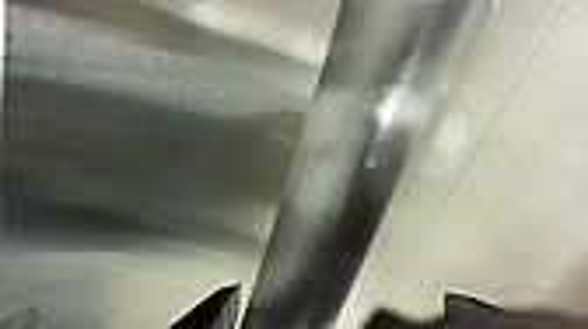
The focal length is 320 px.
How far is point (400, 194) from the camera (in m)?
0.80
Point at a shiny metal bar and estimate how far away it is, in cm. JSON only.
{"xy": [390, 61], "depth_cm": 9.7}
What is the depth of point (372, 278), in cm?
87.0
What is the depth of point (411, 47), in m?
0.10
